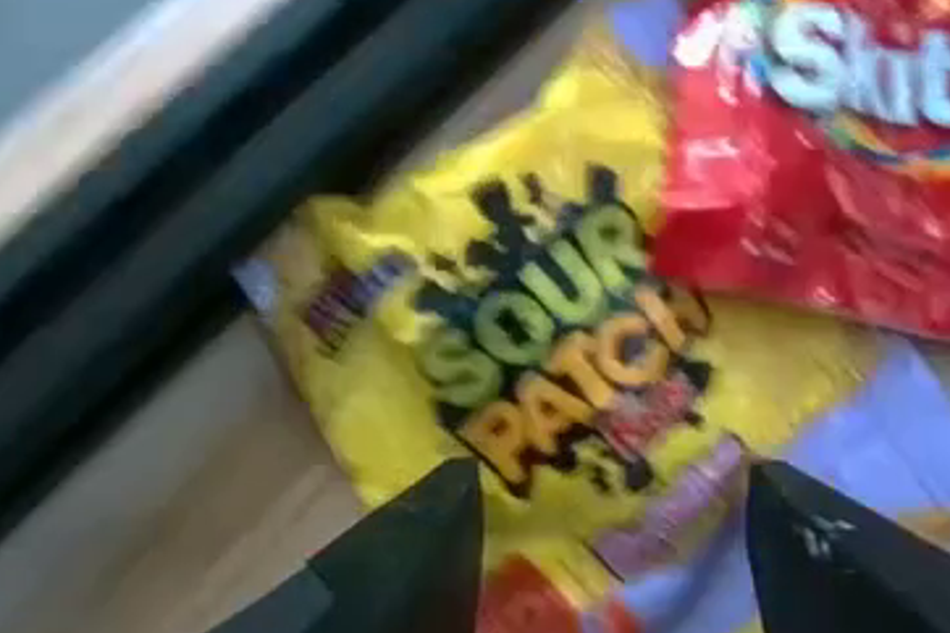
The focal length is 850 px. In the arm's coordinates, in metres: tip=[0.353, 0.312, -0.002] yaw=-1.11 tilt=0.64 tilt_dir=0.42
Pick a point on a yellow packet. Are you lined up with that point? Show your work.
Yellow packet: pixel (618, 495)
Where the gripper would land, going straight down: (624, 505)
Gap right in the picture ≈ -0.001 m
Gap up in the picture ≈ 0.000 m
Picture right, in the arm's axes = (cos(yaw), sin(yaw)) = (cos(-1.11), sin(-1.11)) = (0.445, -0.896)
Picture up, in the arm's axes = (-sin(yaw), cos(yaw)) = (0.896, 0.445)
Move = gap right × picture right + gap up × picture up = -0.001 × (0.445, -0.896) + 0.000 × (0.896, 0.445) = (0.000, 0.001) m
New position = tip + move = (0.353, 0.312) + (0.000, 0.001) = (0.353, 0.313) m
Length of the move = √(0.000² + 0.001²) = 0.001 m
Lined up (within 0.02 m)? 0.001 < 0.02, so yes
